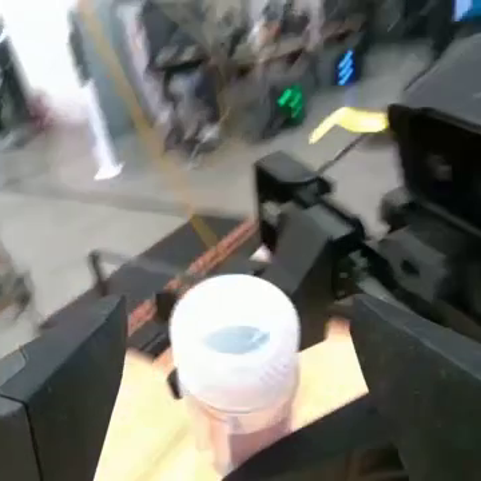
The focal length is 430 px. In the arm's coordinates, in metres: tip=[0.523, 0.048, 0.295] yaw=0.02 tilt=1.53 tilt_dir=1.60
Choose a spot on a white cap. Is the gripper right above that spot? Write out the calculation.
White cap: pixel (235, 318)
Spot straight below the gripper: (238, 320)
Gap right in the image ≈ -0.001 m
Gap up in the image ≈ -0.005 m
Image right, in the arm's axes = (cos(yaw), sin(yaw)) = (cos(0.02), sin(0.02)) = (1.000, 0.020)
Image up, in the arm's axes = (-sin(yaw), cos(yaw)) = (-0.020, 1.000)
Move = gap right × image right + gap up × image up = -0.001 × (1.000, 0.020) + (-0.005) × (-0.020, 1.000) = (-0.001, -0.005) m
Goal = tip + move = (0.523, 0.048) + (-0.001, -0.005) = (0.522, 0.043) m
Length of the move = √((-0.001)² + (-0.005)²) = 0.005 m
Lined up (within 0.02 m)? 0.005 < 0.02, so yes
